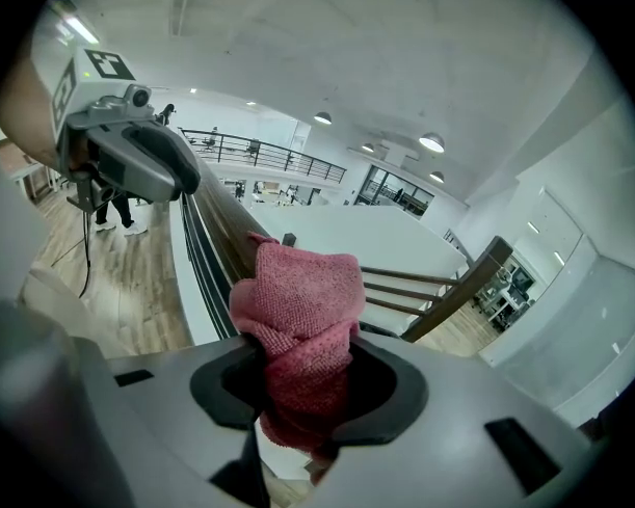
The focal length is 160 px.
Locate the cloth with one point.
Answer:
[300, 299]

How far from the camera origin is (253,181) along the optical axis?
5356 mm

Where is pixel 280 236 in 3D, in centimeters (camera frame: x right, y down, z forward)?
(-69.8, -33.1, 289.3)

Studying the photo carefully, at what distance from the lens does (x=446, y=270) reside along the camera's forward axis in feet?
4.088

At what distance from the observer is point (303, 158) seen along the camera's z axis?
21.120ft

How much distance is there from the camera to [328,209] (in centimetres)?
207.2

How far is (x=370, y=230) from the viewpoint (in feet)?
5.640

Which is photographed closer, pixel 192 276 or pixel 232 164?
pixel 192 276

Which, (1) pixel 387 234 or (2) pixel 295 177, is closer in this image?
(1) pixel 387 234

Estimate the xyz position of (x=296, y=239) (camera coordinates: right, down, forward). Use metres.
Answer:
(-0.340, -0.240, 2.569)

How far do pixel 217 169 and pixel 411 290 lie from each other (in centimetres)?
591.0

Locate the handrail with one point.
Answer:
[217,212]

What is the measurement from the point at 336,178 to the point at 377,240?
7.943m

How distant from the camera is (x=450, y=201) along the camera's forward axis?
5.375 m

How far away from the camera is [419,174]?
18.613ft

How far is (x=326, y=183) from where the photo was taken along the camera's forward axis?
794.1cm

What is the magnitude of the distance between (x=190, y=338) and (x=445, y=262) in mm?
2133

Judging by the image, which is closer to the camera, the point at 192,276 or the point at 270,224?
the point at 192,276

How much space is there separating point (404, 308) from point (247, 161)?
20.851 ft
